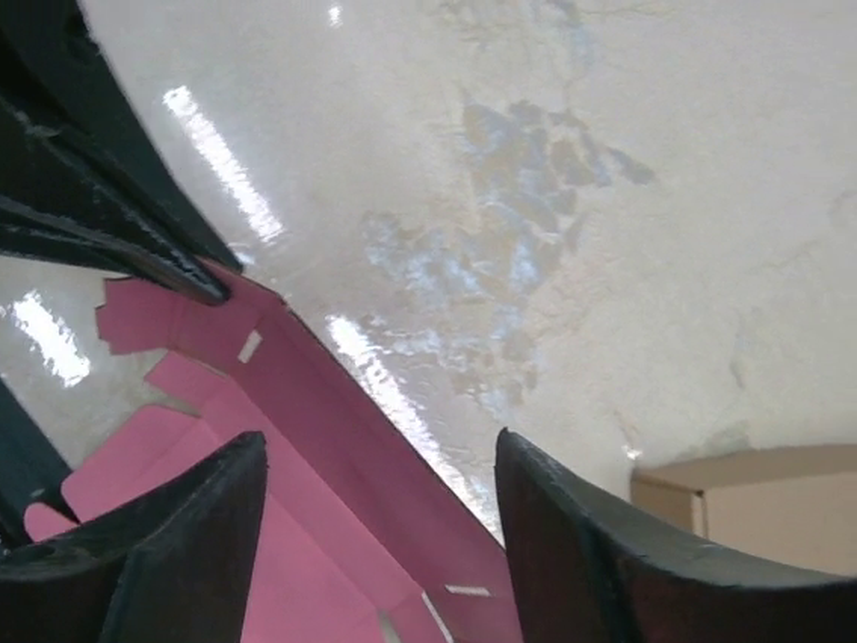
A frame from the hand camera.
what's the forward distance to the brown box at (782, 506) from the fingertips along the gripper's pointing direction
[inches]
About 2.0 inches along the axis.
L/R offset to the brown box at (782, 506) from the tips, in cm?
Roughly 19.2 centimetres to the right.
